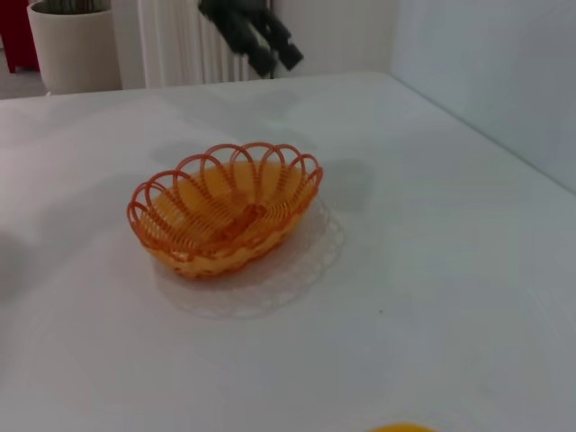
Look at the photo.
(1) Is the separation between the basket @ <225, 211> and the camera under 100 centimetres? Return JSON.
Solution: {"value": true}
(2) Give the depth of the point at <151, 105> relative to the camera. Measure in cm. A rough figure will do. Return JSON.
Solution: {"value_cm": 70}
(3) Please report the distance between the lens and the point at <337, 139>. Measure in cm. A rough figure will do. Return JSON.
Solution: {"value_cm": 62}
